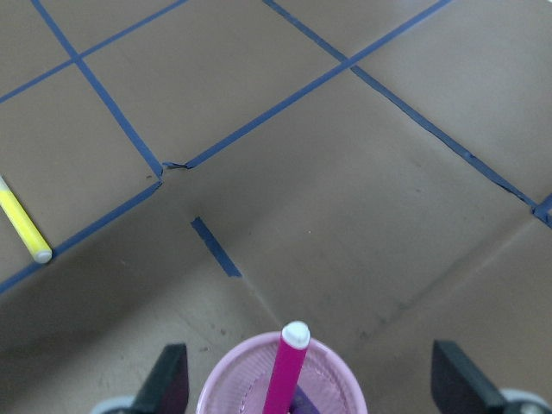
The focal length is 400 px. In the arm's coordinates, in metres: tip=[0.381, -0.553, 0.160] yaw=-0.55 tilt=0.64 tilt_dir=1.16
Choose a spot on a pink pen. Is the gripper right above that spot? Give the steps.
Pink pen: pixel (289, 366)
Going straight down, the gripper lands at: (314, 383)
Gap right in the image: about -0.012 m
Gap up in the image: about 0.004 m
Image right, in the arm's axes = (cos(yaw), sin(yaw)) = (cos(-0.55), sin(-0.55)) = (0.853, -0.523)
Image up, in the arm's axes = (-sin(yaw), cos(yaw)) = (0.523, 0.853)
Move = gap right * image right + gap up * image up = -0.012 * (0.853, -0.523) + 0.004 * (0.523, 0.853) = (-0.008, 0.010) m
Goal = tip + move = (0.381, -0.553) + (-0.008, 0.010) = (0.373, -0.543) m
Distance to move = sqrt((-0.008)^2 + 0.010^2) = 0.013 m
Lined up (within 0.02 m)? 0.013 < 0.02, so yes
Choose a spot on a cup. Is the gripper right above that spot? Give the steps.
Cup: pixel (233, 379)
Going straight down, the gripper lands at: (314, 383)
Gap right in the image: about -0.047 m
Gap up in the image: about 0.002 m
Image right, in the arm's axes = (cos(yaw), sin(yaw)) = (cos(-0.55), sin(-0.55)) = (0.853, -0.523)
Image up, in the arm's axes = (-sin(yaw), cos(yaw)) = (0.523, 0.853)
Move = gap right * image right + gap up * image up = -0.047 * (0.853, -0.523) + 0.002 * (0.523, 0.853) = (-0.039, 0.026) m
Goal = tip + move = (0.381, -0.553) + (-0.039, 0.026) = (0.342, -0.527) m
Distance to move = sqrt((-0.039)^2 + 0.026^2) = 0.047 m
Lined up (within 0.02 m)? 0.047 >= 0.02, so no
